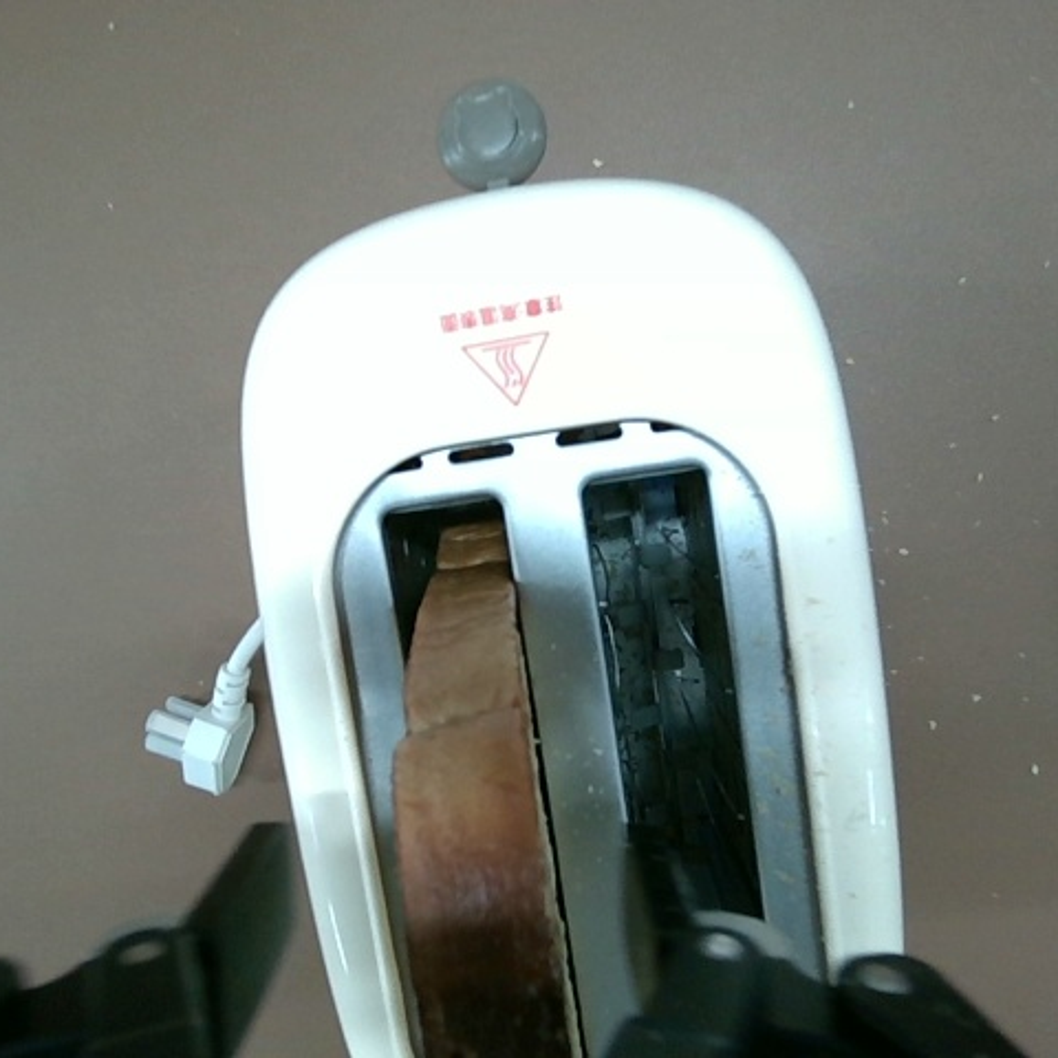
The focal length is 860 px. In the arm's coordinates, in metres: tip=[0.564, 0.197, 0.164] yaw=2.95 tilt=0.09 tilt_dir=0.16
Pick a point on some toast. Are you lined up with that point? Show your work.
Toast: pixel (479, 838)
Going straight down, the gripper lands at: (456, 861)
Error right in the image: about 0.011 m
Error up in the image: about 0.028 m
Image right, in the arm's axes = (cos(yaw), sin(yaw)) = (cos(2.95), sin(2.95)) = (-0.982, 0.190)
Image up, in the arm's axes = (-sin(yaw), cos(yaw)) = (-0.190, -0.982)
Move = error right * image right + error up * image up = 0.011 * (-0.982, 0.190) + 0.028 * (-0.190, -0.982) = (-0.016, -0.025) m
Target = tip + move = (0.564, 0.197) + (-0.016, -0.025) = (0.548, 0.172) m
Length of the move = sqrt((-0.016)^2 + (-0.025)^2) = 0.030 m
Lined up (within 0.02 m)? 0.030 >= 0.02, so no
